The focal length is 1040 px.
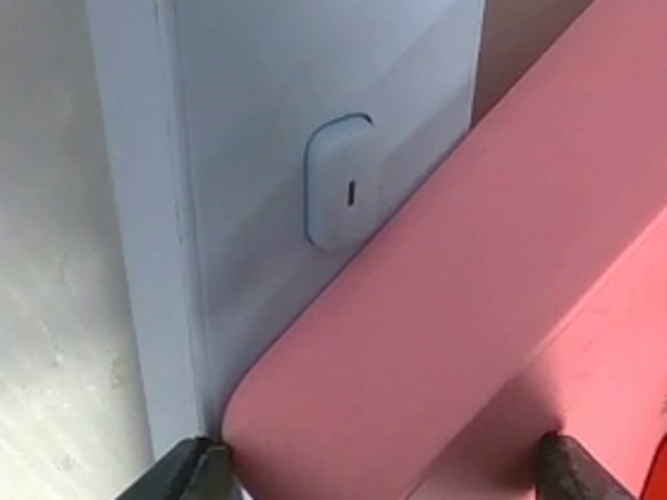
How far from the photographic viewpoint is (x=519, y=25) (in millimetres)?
143

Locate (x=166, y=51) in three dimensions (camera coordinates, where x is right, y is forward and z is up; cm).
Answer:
(-1.7, 10.7, 2.0)

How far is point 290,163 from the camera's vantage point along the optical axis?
0.123 metres

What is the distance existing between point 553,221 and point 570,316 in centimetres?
1.2

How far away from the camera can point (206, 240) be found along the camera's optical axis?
122 millimetres

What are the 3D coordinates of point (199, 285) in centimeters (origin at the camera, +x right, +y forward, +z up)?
(-1.6, 12.6, -0.5)

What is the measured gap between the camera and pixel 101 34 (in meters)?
0.120

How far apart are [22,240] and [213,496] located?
0.050 metres

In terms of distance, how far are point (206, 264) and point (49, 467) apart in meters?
0.074

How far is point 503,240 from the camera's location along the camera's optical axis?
0.129 metres

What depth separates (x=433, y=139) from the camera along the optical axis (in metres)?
0.133

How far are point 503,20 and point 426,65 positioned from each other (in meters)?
0.022

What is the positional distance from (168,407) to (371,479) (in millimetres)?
39

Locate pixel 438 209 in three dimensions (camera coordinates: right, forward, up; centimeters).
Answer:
(1.4, 13.4, 0.5)

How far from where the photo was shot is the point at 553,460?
126 millimetres

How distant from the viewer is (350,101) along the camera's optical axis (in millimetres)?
122

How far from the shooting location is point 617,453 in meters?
0.160
